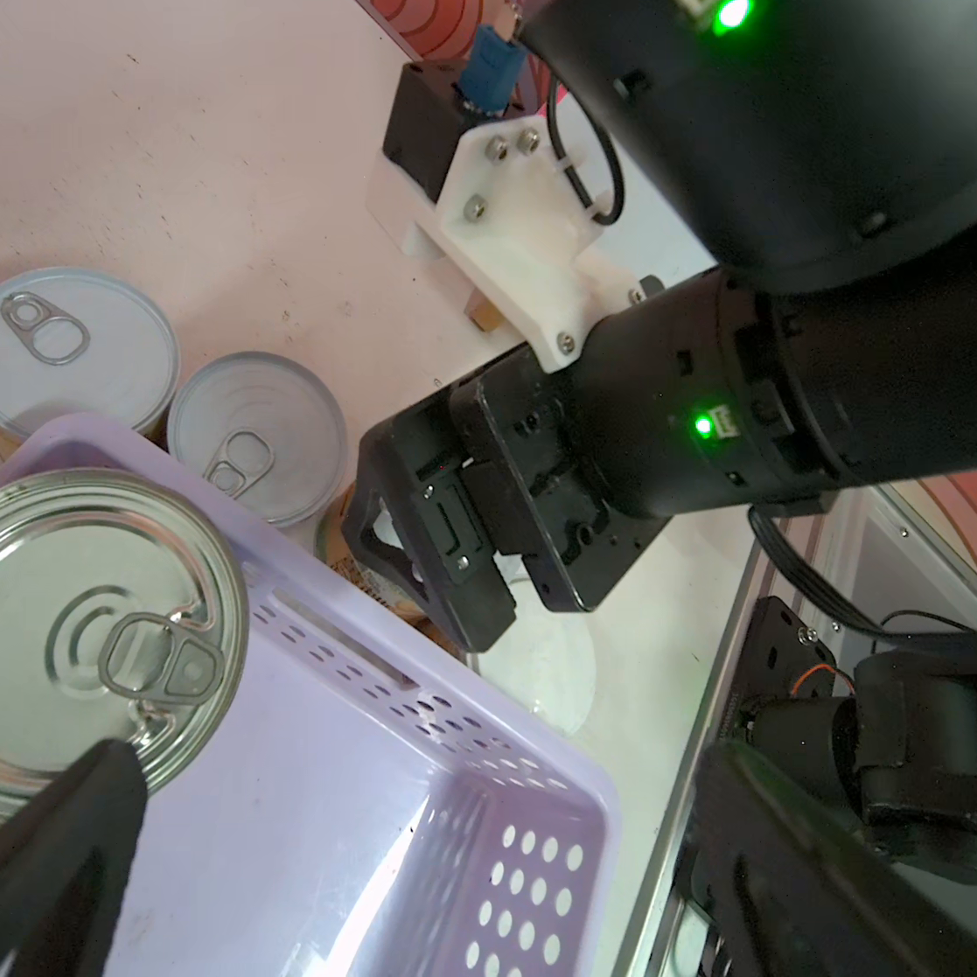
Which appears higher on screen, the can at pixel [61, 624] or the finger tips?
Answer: the can at pixel [61, 624]
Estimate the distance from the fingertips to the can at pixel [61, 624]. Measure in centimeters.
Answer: 11.1 centimeters
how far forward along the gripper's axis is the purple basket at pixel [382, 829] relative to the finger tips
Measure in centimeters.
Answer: 10.2 centimeters
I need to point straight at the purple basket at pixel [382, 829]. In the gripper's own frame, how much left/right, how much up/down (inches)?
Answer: left by 0.6 inches, down by 7.1 inches
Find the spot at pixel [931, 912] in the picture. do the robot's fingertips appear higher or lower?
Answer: higher
